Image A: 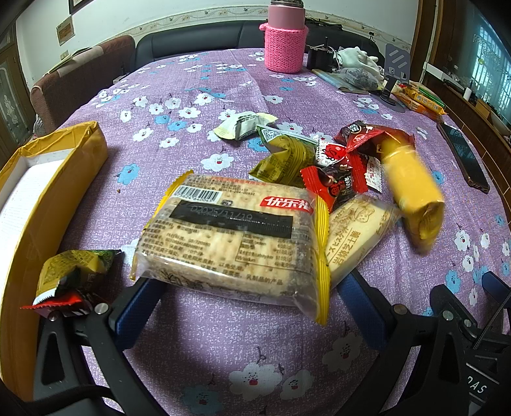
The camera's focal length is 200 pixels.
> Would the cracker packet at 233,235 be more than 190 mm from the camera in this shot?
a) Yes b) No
b
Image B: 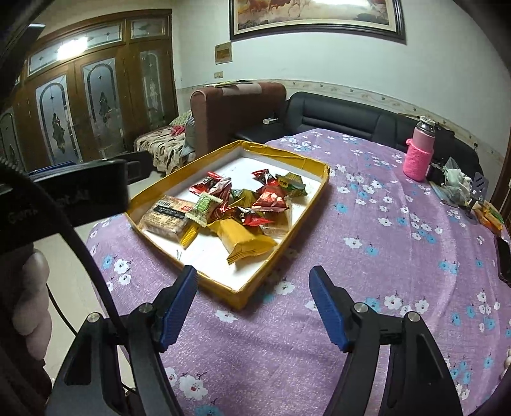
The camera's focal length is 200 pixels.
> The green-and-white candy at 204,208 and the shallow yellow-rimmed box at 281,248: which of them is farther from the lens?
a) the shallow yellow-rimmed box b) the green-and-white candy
b
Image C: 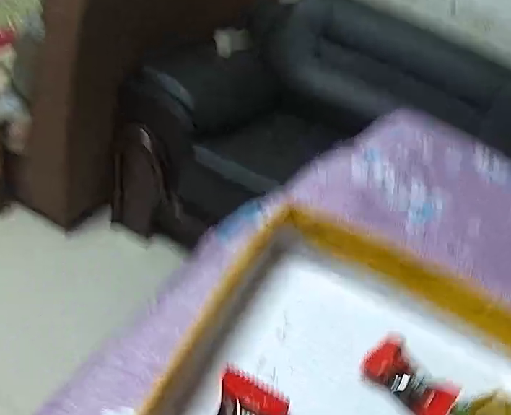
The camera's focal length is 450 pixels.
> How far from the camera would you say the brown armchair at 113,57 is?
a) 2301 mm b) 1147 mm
b
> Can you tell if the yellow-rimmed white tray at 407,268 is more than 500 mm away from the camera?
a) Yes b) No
b
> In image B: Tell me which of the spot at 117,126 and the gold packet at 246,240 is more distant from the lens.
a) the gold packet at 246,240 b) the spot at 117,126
b
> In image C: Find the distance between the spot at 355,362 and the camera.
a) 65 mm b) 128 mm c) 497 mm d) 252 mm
d
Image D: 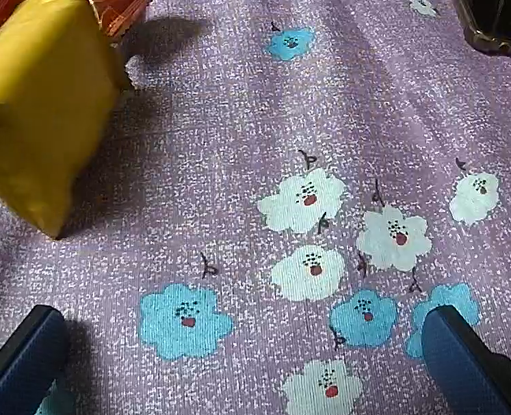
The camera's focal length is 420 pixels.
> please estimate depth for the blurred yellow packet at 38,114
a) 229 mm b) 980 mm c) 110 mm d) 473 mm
c
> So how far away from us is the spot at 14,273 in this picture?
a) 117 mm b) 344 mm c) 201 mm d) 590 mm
a
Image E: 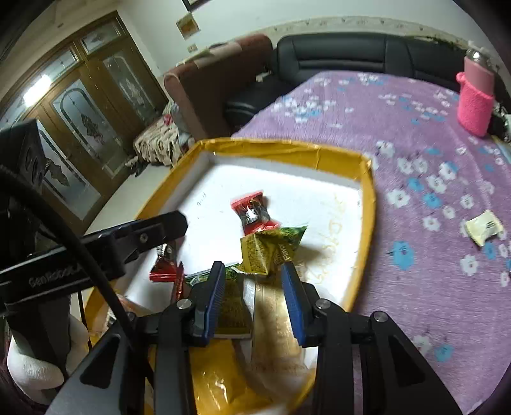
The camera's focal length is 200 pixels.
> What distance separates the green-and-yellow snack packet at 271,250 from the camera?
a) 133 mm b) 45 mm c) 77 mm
a
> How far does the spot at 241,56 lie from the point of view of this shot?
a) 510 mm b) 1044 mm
b
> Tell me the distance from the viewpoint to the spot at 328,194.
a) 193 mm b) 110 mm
a
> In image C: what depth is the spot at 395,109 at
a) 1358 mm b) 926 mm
a
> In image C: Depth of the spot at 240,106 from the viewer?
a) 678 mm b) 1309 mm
b
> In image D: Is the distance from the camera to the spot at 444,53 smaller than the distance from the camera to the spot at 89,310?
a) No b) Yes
a
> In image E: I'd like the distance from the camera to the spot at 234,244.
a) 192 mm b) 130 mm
a
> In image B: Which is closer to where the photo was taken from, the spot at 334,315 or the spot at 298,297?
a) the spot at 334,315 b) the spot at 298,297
a
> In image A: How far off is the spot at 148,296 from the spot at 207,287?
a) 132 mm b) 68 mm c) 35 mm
c
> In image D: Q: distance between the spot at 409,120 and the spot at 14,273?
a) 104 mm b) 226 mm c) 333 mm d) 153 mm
d
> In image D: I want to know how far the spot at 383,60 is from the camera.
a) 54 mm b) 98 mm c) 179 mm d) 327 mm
c
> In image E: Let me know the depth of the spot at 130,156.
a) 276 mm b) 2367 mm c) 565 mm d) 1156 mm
b
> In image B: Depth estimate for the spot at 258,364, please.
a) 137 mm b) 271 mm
a
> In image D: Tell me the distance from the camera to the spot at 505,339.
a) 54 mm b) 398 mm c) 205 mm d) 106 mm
d
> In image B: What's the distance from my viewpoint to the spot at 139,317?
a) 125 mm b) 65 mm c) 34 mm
b
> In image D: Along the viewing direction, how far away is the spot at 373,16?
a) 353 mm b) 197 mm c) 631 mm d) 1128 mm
b
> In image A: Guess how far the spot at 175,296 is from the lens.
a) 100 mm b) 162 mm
a
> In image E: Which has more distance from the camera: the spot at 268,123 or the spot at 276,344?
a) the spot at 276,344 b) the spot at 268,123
b
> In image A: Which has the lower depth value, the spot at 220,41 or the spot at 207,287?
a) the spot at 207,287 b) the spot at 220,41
a
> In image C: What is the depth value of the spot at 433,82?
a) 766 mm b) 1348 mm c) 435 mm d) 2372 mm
b
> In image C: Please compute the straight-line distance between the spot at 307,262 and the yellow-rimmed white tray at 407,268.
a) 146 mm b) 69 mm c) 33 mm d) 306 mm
b
